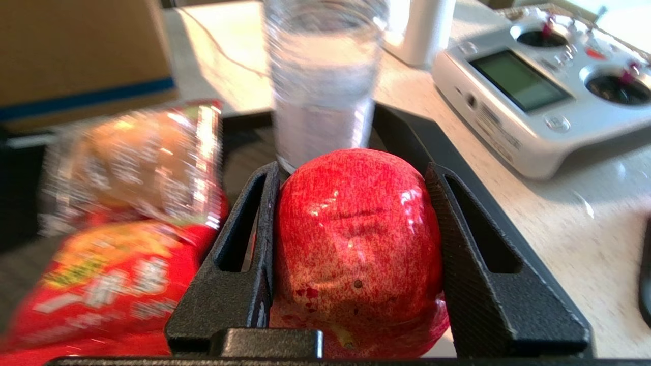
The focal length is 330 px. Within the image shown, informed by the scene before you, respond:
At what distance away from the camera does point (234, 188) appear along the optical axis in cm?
25.3

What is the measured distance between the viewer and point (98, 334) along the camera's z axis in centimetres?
14.8

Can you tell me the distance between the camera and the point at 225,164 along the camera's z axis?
0.883ft

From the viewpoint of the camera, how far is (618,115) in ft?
0.807
